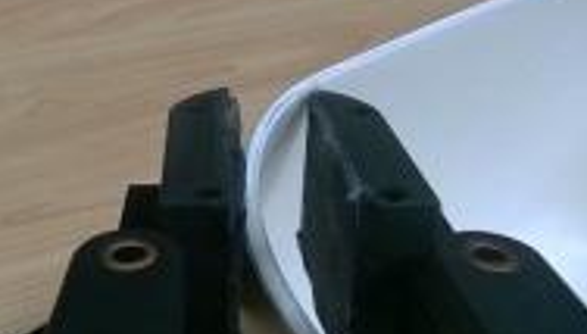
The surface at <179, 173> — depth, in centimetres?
8.6 cm
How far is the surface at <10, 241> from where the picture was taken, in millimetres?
242 mm
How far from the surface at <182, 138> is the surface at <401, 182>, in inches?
1.2 in
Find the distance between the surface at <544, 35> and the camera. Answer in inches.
8.3 in
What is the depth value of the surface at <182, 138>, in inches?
3.7 in
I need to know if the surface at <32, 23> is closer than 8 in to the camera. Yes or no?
no
